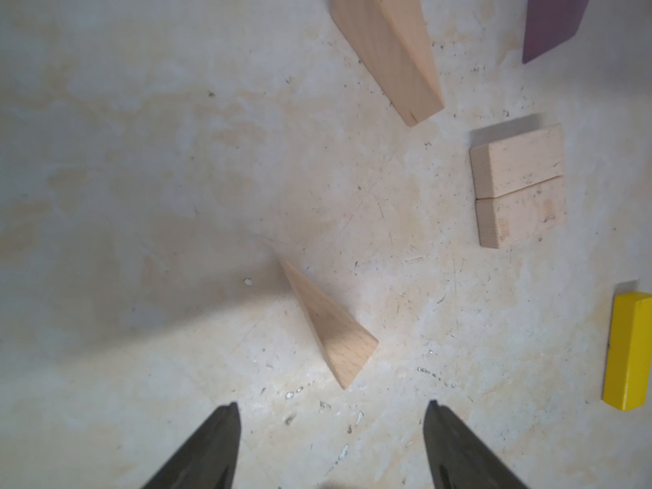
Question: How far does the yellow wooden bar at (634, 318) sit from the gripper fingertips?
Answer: 271 millimeters

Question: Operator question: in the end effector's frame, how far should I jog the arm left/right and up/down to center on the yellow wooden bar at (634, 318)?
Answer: 244 millimeters right; 49 millimeters down

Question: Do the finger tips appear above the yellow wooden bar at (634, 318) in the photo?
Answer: no

